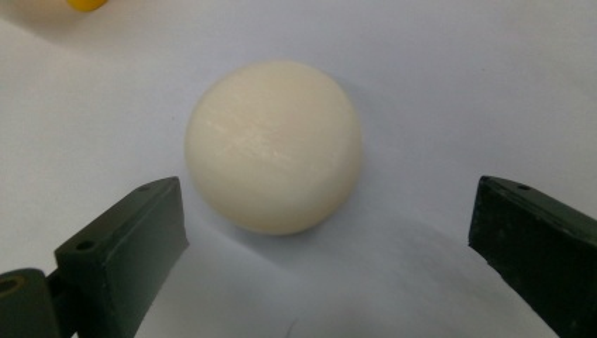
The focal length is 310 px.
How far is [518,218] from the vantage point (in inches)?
2.89

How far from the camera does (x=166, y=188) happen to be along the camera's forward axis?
0.283 feet

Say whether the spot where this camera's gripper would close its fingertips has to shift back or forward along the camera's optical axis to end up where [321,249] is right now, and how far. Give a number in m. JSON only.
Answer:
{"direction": "forward", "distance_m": 0.018}

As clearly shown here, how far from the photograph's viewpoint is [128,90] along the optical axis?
16.3 cm

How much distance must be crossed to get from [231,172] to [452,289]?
9.8cm

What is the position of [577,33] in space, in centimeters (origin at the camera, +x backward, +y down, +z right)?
(-14.9, -6.6, 13.7)

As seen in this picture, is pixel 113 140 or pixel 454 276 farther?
pixel 113 140

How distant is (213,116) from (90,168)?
3.34 inches

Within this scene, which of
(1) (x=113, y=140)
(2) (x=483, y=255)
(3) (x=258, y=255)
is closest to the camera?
(2) (x=483, y=255)

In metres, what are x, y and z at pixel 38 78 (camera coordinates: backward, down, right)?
(-0.171, -0.051, -0.146)

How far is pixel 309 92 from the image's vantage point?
113 millimetres

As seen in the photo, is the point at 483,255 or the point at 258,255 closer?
the point at 483,255

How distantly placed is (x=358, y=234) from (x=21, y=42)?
0.721 ft

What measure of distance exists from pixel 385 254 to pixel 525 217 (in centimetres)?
6.4

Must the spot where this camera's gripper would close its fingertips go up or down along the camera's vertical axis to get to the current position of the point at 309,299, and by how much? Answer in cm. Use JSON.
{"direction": "down", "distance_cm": 4.7}

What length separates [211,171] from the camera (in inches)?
4.21

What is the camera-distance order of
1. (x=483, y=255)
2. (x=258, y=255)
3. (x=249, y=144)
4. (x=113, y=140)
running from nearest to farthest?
(x=483, y=255)
(x=249, y=144)
(x=258, y=255)
(x=113, y=140)

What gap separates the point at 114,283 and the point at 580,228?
3.73 inches

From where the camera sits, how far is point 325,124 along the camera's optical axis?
109mm

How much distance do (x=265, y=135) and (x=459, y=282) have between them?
97 mm

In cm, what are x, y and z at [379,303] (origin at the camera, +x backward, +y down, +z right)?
(-12.3, 5.4, 3.3)

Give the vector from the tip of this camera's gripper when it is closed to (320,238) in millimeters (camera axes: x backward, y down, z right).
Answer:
(-20, 24, 1)

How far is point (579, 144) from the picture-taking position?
133mm

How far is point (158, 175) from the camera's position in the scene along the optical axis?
148 mm

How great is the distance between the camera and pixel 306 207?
0.105 metres

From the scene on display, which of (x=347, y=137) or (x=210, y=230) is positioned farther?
(x=210, y=230)

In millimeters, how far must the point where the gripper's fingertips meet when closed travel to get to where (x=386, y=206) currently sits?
38
